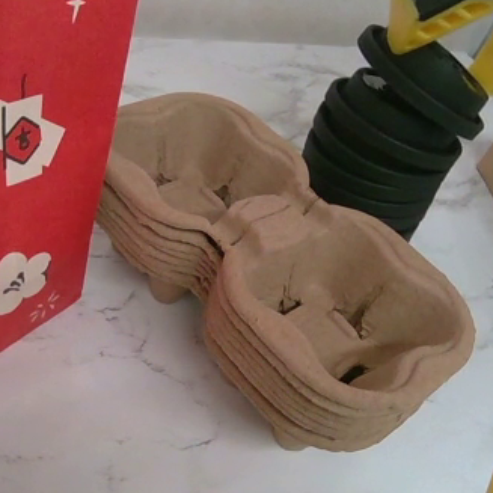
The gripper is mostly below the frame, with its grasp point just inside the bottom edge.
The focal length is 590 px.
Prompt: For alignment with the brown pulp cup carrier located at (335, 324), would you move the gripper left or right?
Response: right

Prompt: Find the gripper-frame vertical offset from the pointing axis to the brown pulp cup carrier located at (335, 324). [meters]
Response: 0.092 down

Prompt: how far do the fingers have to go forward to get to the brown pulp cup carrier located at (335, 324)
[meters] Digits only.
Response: 0.190

